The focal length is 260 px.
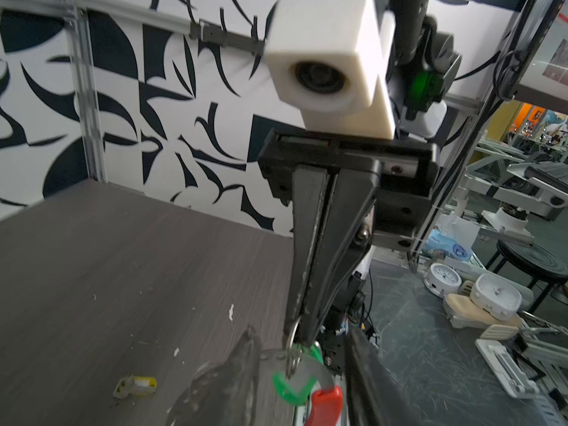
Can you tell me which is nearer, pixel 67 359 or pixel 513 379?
pixel 67 359

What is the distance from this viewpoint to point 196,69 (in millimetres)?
668

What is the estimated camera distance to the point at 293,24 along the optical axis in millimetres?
73

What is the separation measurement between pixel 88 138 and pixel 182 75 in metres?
0.357

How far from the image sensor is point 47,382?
38.9 cm

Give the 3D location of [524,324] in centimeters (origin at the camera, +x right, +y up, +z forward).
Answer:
(62.3, -26.9, 62.9)

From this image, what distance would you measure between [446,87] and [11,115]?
857mm

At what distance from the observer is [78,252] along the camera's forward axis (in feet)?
1.895

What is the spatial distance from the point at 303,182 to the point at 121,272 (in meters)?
0.561

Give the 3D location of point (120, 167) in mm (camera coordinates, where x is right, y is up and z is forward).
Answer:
(-517, 139, 844)

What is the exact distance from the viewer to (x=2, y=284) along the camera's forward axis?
1.615 feet

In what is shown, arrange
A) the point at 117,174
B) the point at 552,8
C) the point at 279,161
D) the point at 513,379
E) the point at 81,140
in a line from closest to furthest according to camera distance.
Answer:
the point at 279,161, the point at 552,8, the point at 513,379, the point at 81,140, the point at 117,174

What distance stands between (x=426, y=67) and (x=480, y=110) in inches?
20.10

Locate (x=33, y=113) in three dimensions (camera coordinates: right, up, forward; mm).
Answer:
(-602, 226, 646)

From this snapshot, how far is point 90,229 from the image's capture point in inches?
25.18

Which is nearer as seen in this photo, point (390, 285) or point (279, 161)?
point (279, 161)

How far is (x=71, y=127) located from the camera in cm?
74.4

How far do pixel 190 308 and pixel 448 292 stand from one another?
62.4 centimetres

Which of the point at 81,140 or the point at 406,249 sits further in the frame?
the point at 81,140

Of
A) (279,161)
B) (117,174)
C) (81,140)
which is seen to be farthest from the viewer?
(117,174)

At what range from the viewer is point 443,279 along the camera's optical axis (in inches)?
25.92

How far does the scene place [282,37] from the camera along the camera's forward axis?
7.4 centimetres

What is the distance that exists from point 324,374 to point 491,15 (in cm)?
73.9
